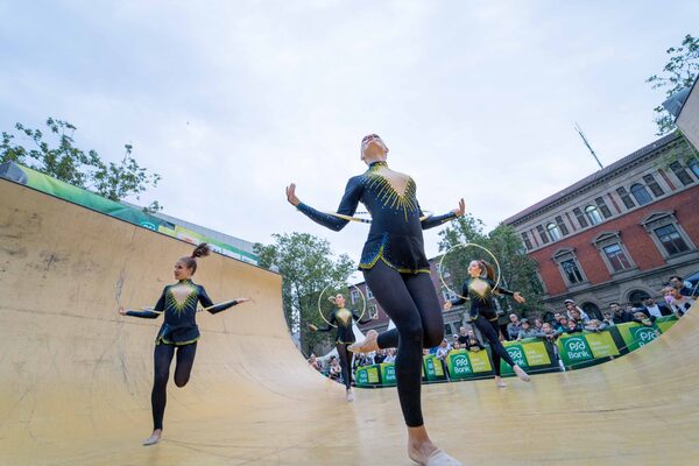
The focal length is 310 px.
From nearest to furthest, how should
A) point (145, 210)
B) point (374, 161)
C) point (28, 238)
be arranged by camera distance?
point (374, 161), point (28, 238), point (145, 210)

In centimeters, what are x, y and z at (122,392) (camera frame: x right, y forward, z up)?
(-374, 507, -262)

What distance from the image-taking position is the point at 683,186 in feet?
85.6

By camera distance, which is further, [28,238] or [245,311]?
[245,311]

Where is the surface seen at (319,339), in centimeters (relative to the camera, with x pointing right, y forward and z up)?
(-326, 3372, -1169)

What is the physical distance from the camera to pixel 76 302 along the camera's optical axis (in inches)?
221

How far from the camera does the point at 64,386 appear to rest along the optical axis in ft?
15.0

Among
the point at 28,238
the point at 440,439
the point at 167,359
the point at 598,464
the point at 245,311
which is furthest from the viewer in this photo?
the point at 245,311

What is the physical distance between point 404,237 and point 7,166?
1334 cm

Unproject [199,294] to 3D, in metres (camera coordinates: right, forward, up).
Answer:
(-2.11, 4.34, -0.86)

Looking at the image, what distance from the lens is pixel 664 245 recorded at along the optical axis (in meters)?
27.0

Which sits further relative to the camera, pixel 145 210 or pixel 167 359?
pixel 145 210

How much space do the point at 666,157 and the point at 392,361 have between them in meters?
30.2

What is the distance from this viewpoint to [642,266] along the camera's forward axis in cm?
2769

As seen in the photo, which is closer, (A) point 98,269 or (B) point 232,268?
(A) point 98,269

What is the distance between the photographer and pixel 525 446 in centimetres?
179

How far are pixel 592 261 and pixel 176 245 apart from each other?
36.6 metres

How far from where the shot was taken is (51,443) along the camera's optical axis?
3.34 meters

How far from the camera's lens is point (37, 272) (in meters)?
5.32

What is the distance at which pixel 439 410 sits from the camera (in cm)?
366

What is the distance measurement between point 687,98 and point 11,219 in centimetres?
1586

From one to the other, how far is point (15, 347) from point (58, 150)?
21258 millimetres

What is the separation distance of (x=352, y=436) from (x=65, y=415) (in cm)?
412
